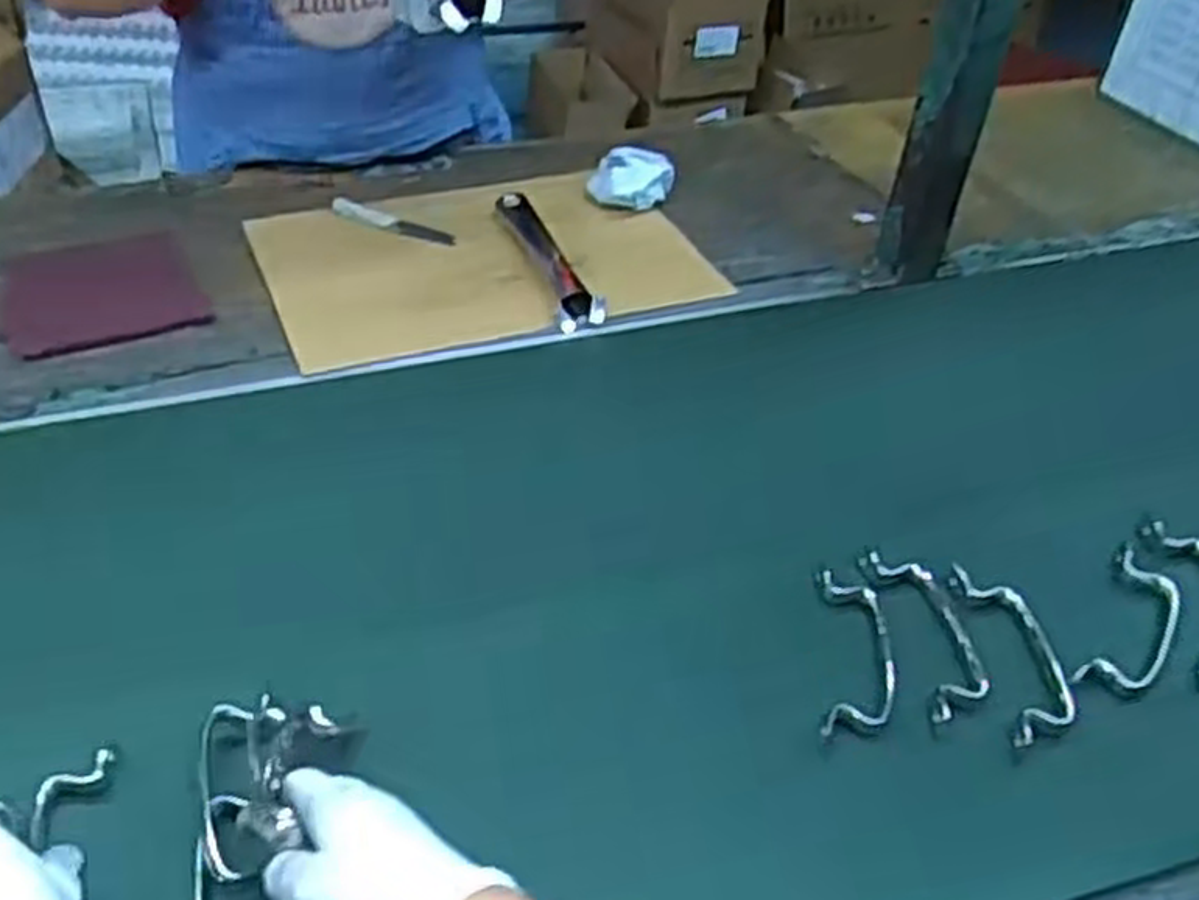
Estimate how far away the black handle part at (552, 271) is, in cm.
96.2
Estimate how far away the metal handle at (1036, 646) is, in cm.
63.9
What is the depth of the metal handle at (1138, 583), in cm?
65.8
